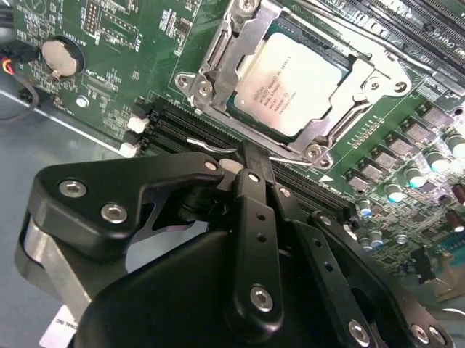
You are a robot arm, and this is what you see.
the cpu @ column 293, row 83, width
around 4.5 centimeters
